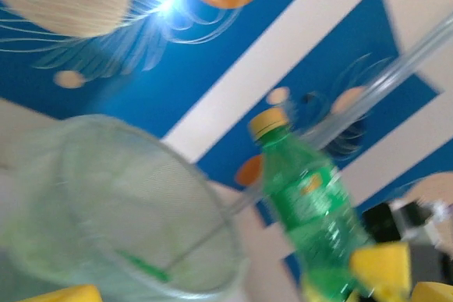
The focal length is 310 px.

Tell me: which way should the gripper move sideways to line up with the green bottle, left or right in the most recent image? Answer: Right.
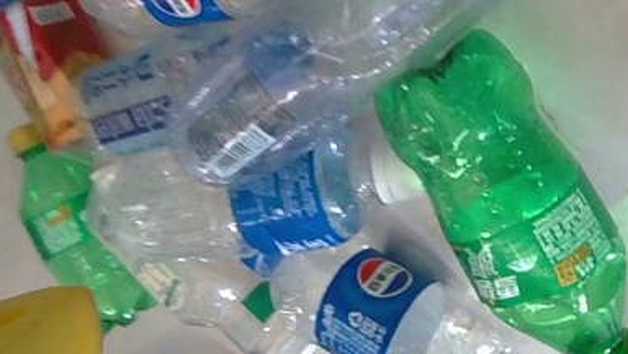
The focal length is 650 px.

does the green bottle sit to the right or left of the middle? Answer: Right.
